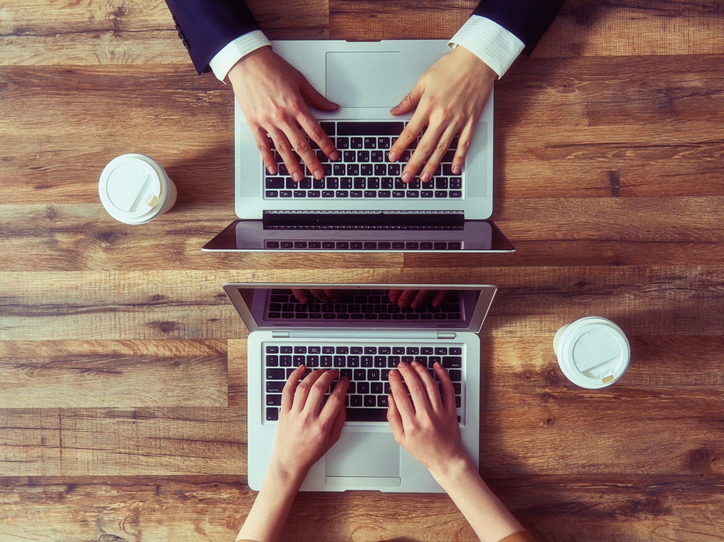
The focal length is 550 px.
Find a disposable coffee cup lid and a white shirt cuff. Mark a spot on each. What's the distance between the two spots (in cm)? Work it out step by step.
Disposable coffee cup lid: pixel (594, 353), depth: about 71.8 cm
White shirt cuff: pixel (489, 43), depth: about 71.4 cm
Difference across the image: about 42.4 cm
Depth difference = 71.8 - 71.4 = 0.4 cm
Straight-line distance = sqrt(difference across the image^2 + depth difference^2) = sqrt(42.4^2 + 0.4^2) = 42.4 cm
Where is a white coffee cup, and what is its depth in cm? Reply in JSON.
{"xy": [135, 189], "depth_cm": 71.6}
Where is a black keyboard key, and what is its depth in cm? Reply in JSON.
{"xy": [369, 128], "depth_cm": 73.6}
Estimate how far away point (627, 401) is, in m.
0.786
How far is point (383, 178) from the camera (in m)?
0.734
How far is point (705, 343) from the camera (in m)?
0.784
